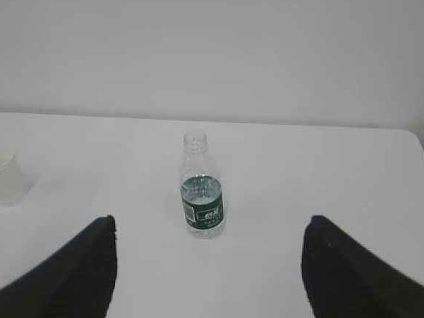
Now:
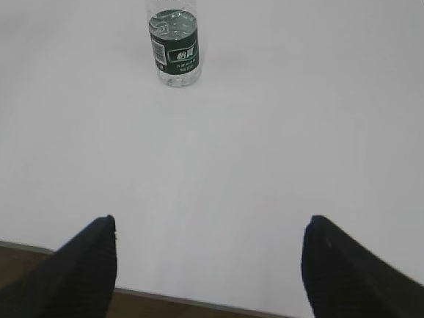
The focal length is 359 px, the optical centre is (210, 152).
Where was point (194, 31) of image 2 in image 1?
[219, 195]
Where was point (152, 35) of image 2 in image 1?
[184, 200]
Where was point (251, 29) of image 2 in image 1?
[268, 179]
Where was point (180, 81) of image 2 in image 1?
[207, 233]
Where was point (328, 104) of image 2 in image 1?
hidden
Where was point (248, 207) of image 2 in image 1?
out of view
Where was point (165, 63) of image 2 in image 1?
[194, 220]
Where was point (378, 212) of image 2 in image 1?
out of view
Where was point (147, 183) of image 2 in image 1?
out of view
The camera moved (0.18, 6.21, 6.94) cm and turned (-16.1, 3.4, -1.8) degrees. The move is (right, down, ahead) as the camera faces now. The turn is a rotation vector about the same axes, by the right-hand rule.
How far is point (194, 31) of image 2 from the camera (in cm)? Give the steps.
Same point in image 1: (219, 195)
Lens distortion: small
With the camera's turn undone = (219, 195) rotated by (16.1, -3.4, 1.8) degrees = (198, 93)
Disparity in y = 93 - 31 = 62 px
Pixels from centre = 93 - 152 = -59 px
Depth = (focal length · move down - pixels from centre · move ahead) / disparity = (359 · 6.21 - (-59) · 6.94) / 62 = (2229.39 - (-409.46)) / 62 = 2638.85 / 62 = 42.6 cm
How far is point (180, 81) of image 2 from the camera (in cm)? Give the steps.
Same point in image 1: (207, 233)
Lens distortion: small
With the camera's turn undone = (207, 233) rotated by (16.1, -3.4, 1.8) degrees = (185, 130)
Disparity in y = 130 - 81 = 49 px
Pixels from centre = 130 - 152 = -22 px
Depth = (focal length · move down - pixels from centre · move ahead) / disparity = (359 · 6.21 - (-22) · 6.94) / 49 = (2229.39 - (-152.68)) / 49 = 2382.07 / 49 = 48.6 cm
